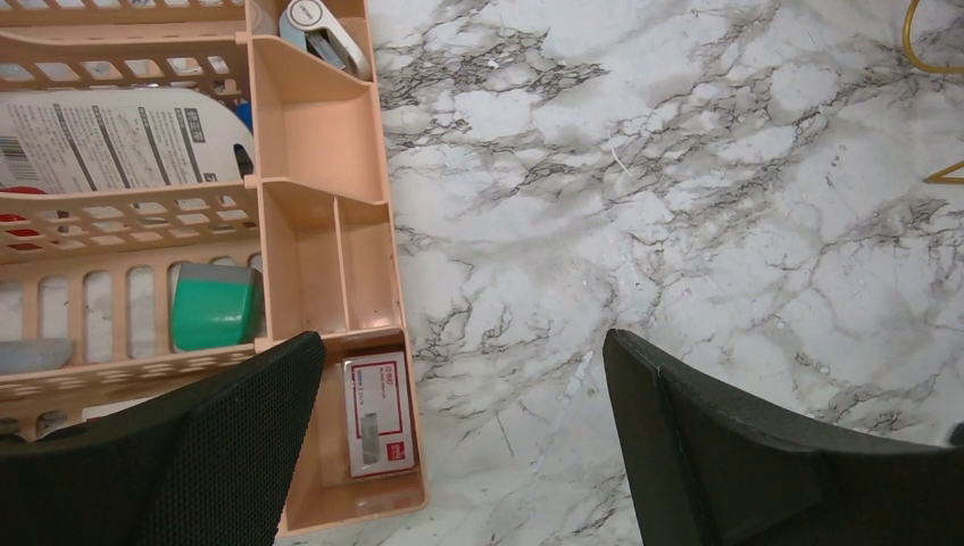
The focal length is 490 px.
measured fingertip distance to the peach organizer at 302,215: 18 cm
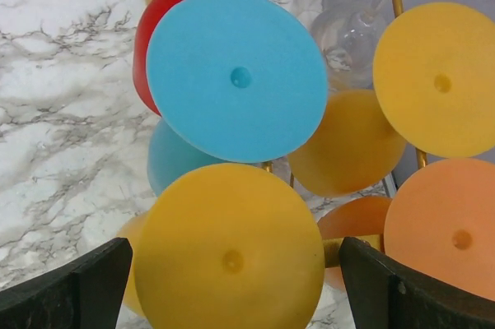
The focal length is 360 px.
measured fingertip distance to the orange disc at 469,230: 10 cm
